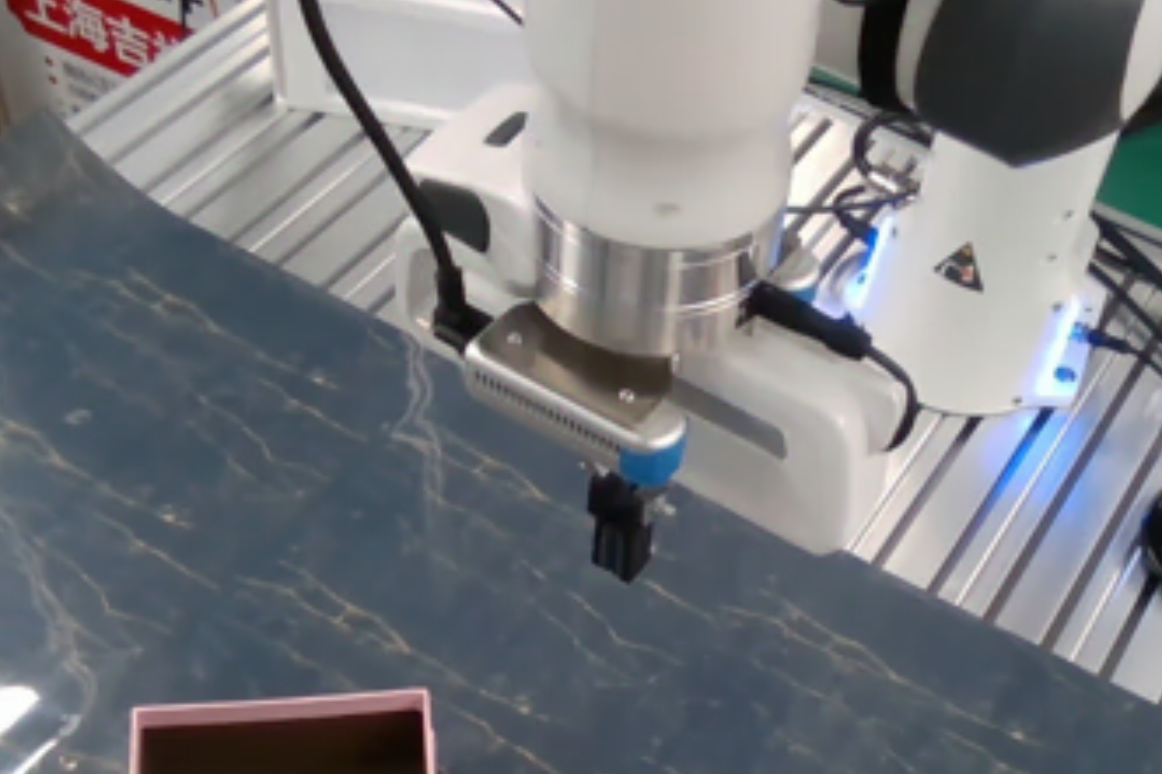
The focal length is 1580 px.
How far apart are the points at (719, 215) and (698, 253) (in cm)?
1.4
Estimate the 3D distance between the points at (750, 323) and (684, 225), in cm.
7.3
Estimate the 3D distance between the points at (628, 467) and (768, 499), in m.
0.090
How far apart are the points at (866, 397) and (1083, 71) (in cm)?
12.3
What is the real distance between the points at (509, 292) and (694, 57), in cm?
14.4
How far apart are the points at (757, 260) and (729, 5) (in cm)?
10.2
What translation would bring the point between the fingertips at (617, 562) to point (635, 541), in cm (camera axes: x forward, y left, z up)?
-2.6, -0.9, 0.8
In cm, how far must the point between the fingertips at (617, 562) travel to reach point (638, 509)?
5.4
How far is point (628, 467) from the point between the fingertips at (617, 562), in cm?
5.7
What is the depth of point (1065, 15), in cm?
45.8
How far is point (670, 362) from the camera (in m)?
0.547
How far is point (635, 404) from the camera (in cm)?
57.7
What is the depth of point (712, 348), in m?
0.541
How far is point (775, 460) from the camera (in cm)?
56.1
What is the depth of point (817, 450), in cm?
54.1
